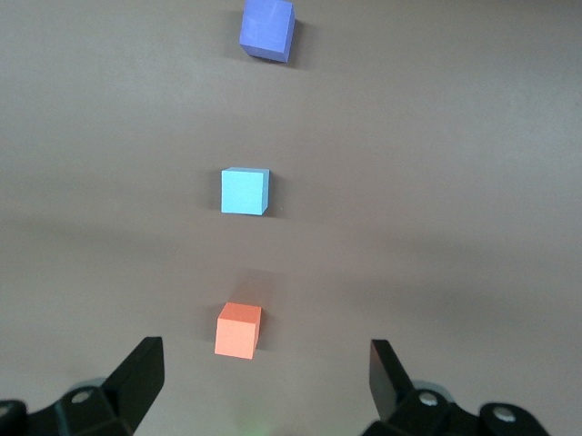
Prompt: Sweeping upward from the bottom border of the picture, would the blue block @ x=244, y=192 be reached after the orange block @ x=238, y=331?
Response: yes

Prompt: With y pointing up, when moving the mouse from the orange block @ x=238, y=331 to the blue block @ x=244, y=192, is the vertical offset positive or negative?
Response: positive

